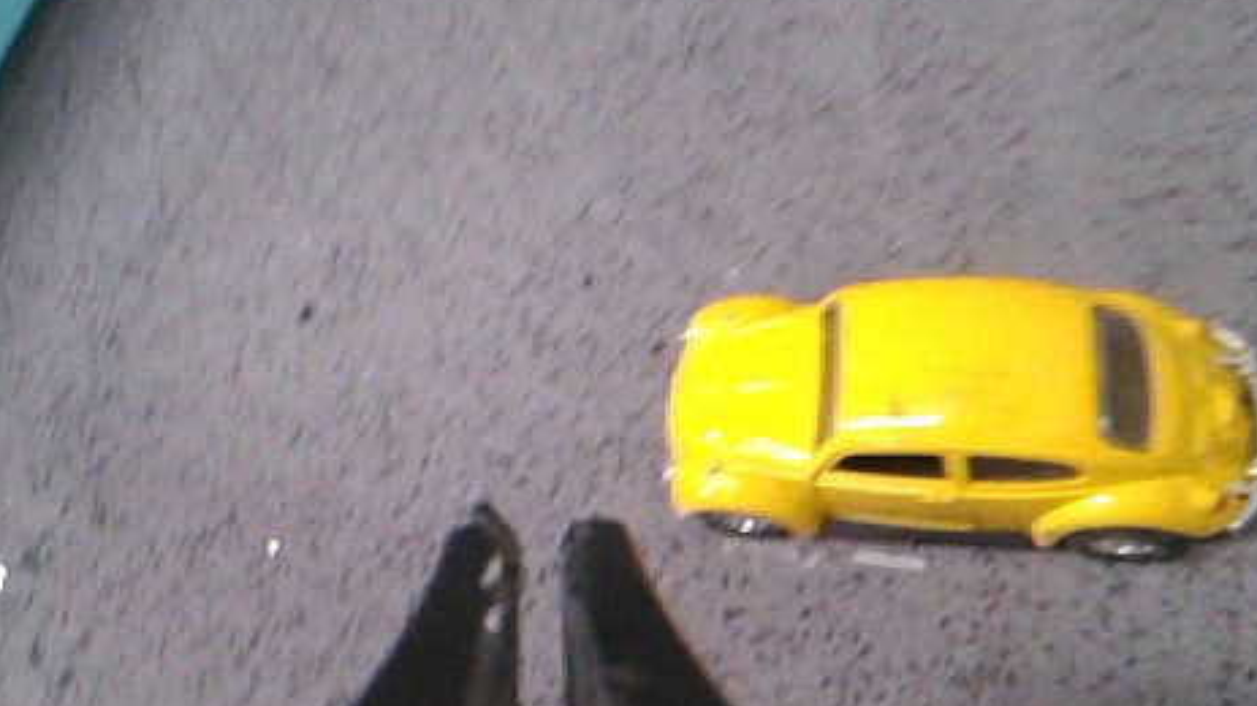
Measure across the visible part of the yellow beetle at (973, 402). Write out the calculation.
Actual size: about 4.5 cm
Opposite edges: (965, 529), (981, 277)
Apparent size = sqrt((981 - 965)^2 + (529 - 277)^2) = 253 px
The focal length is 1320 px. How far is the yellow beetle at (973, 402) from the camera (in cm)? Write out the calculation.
Depth = focal length * actual size / apparent size = 1320 * 4.5 / 253 = 23.5 cm
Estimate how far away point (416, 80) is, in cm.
37.3
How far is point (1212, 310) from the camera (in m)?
0.259
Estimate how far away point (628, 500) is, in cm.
28.4
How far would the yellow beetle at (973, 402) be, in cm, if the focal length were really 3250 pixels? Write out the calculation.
Depth = focal length * actual size / apparent size = 3250 * 4.5 / 253 = 57.8 cm
